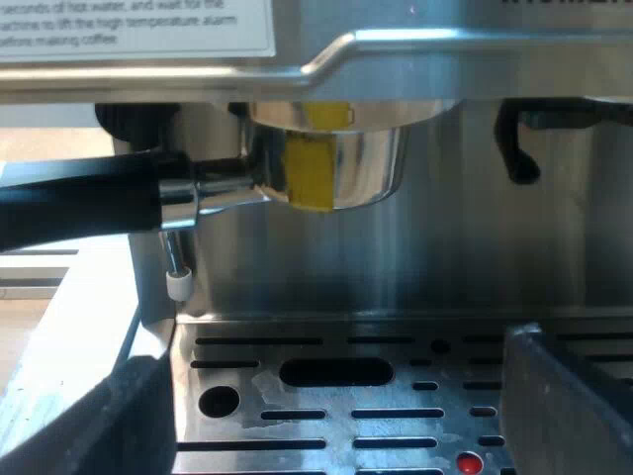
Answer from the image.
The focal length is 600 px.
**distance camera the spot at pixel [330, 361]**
The camera is 30.9 centimetres from the spot at pixel [330, 361].

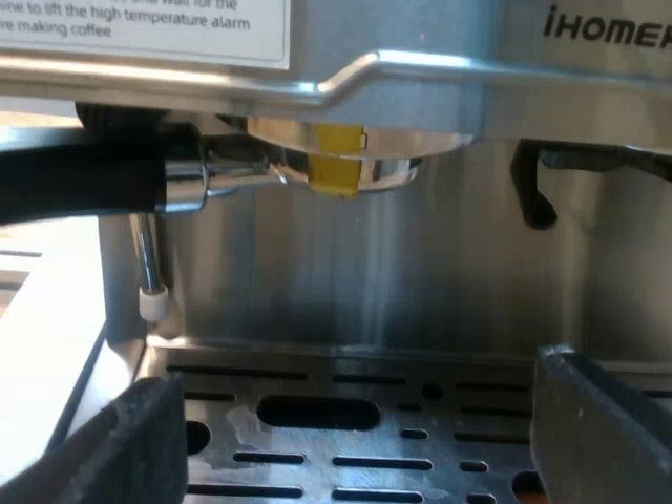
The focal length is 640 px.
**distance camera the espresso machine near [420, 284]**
The camera is 30.9 centimetres from the espresso machine near [420, 284].

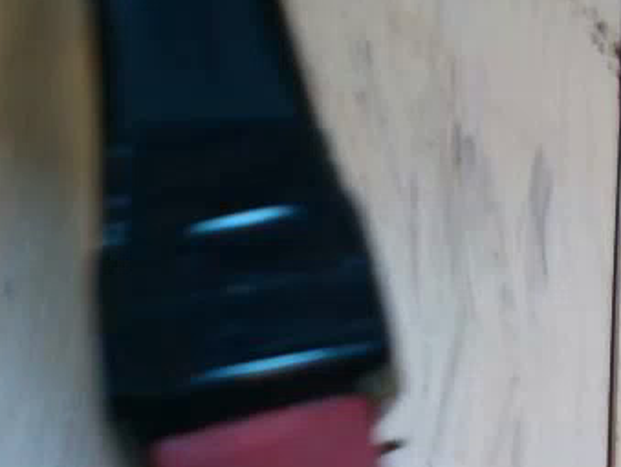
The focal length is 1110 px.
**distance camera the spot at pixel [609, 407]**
The camera is 27.2 centimetres from the spot at pixel [609, 407].

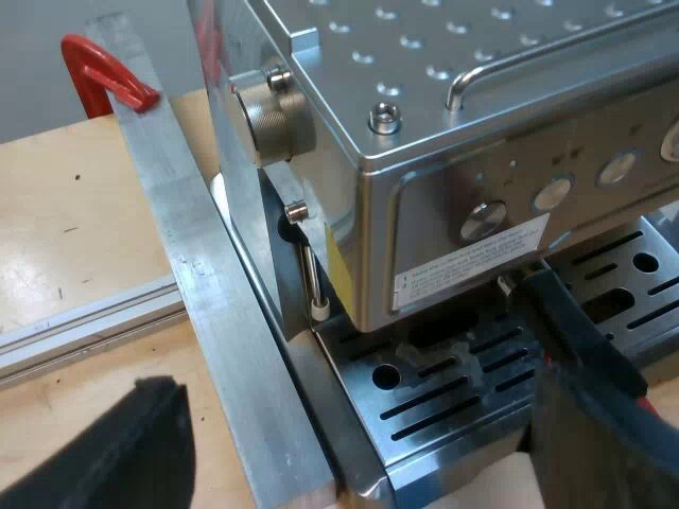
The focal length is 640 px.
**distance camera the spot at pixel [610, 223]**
The camera is 28.4 centimetres from the spot at pixel [610, 223].

